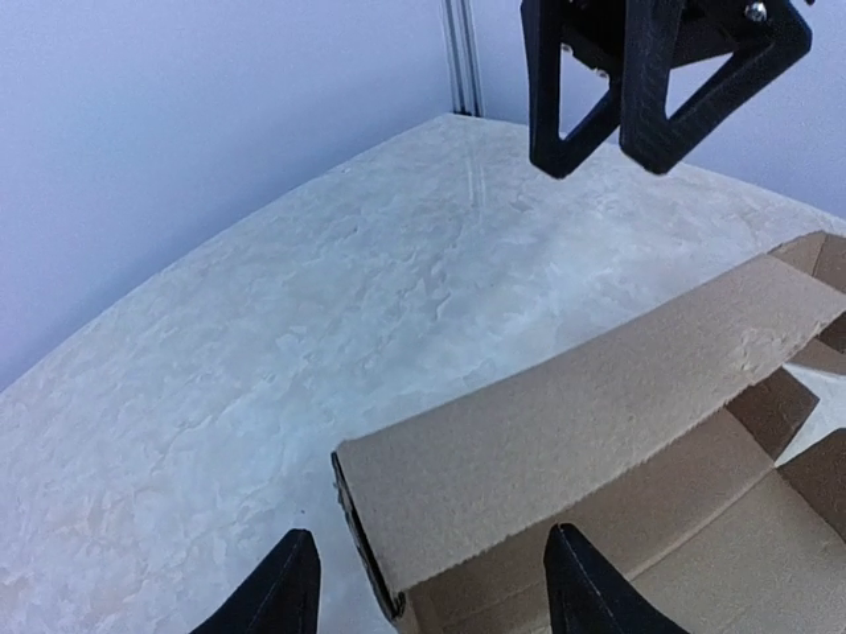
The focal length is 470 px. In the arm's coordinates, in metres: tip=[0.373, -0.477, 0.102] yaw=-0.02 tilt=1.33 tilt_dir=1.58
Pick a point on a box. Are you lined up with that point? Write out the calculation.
Box: pixel (641, 439)
Where the gripper would land, going straight down: (429, 548)
Gap right in the image ≈ 0.052 m
Gap up in the image ≈ 0.018 m
Image right, in the arm's axes = (cos(yaw), sin(yaw)) = (cos(-0.02), sin(-0.02)) = (1.000, -0.020)
Image up, in the arm's axes = (-sin(yaw), cos(yaw)) = (0.020, 1.000)
Move = gap right * image right + gap up * image up = 0.052 * (1.000, -0.020) + 0.018 * (0.020, 1.000) = (0.052, 0.017) m
New position = tip + move = (0.373, -0.477) + (0.052, 0.017) = (0.425, -0.460) m
Length of the move = sqrt(0.052^2 + 0.017^2) = 0.055 m
Lined up (within 0.02 m)? 0.055 >= 0.02, so no
